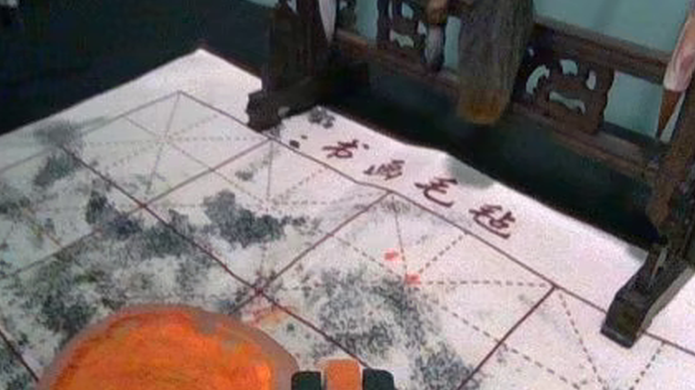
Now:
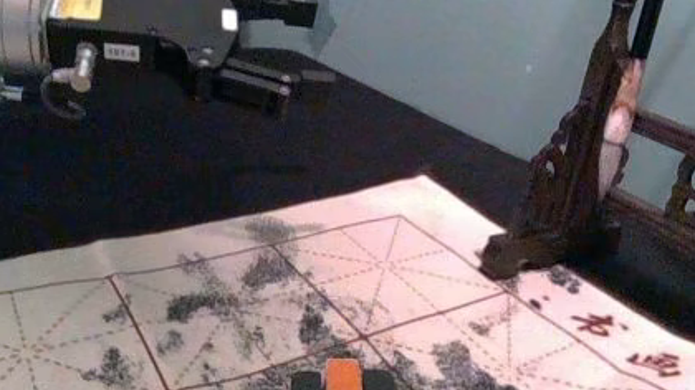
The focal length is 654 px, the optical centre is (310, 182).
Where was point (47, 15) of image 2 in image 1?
out of view
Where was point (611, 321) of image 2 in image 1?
[355, 144]
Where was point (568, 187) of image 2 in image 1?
[305, 37]
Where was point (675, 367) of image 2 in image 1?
[400, 169]
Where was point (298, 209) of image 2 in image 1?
[83, 106]
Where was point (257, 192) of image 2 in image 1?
[42, 98]
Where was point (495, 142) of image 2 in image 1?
[271, 3]
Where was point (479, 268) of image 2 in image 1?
[247, 124]
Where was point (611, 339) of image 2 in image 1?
[353, 159]
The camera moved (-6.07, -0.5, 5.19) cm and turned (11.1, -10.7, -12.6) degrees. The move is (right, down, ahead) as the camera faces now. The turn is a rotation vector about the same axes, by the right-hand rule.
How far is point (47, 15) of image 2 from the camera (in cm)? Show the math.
Match in image 1: out of view, so can't triangulate
Estimated depth: about 32.7 cm
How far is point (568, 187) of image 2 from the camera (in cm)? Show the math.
Match in image 1: (305, 37)
Lens distortion: small
With the camera's turn undone = (305, 37) rotated by (-11.1, 10.7, 12.6) degrees = (445, 180)
Parallax in x = 445 - 568 = -123 px
Pixels from centre = 445 - 310 = 135 px
Depth = (focal length * move right - pixels from centre * move ahead) / parallax = (654 * (-6.07) - 135 * 5.19) / (-123) = (-3969.78 - 700.65) / (-123) = -4670.43 / (-123) = 38.0 cm
